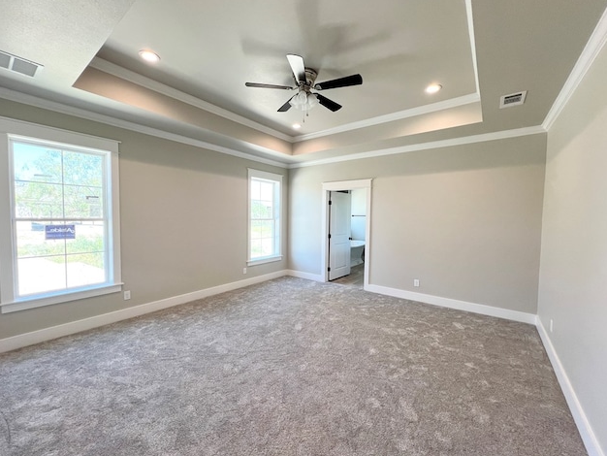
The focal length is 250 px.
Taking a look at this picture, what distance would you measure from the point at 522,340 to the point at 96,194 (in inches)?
218

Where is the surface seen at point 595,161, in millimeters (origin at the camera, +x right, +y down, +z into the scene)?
(2009, -457, 1764)

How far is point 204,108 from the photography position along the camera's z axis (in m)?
3.60

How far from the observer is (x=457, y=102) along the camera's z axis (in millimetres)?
3353

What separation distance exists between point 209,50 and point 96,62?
4.03ft

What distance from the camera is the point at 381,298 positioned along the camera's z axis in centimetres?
450

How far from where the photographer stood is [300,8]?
194 cm

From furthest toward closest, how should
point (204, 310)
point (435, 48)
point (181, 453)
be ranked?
1. point (204, 310)
2. point (435, 48)
3. point (181, 453)

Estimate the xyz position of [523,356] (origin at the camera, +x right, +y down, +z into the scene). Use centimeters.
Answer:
(228, 133, 264)

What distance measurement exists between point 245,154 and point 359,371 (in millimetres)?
4169

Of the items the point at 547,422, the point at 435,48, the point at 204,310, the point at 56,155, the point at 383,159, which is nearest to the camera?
the point at 547,422

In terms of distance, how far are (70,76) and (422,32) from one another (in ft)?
10.4

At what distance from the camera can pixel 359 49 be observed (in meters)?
2.41

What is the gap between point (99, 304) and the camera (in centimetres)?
323

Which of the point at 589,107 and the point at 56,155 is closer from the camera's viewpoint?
the point at 589,107

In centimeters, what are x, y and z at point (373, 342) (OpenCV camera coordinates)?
(80, 132, 290)

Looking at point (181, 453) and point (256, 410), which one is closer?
point (181, 453)

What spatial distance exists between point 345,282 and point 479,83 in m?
4.13

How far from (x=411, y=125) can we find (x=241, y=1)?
2.77 m

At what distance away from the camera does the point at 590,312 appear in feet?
5.66

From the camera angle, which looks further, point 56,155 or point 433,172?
point 433,172

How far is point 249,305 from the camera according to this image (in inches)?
160

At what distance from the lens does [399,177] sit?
451 centimetres
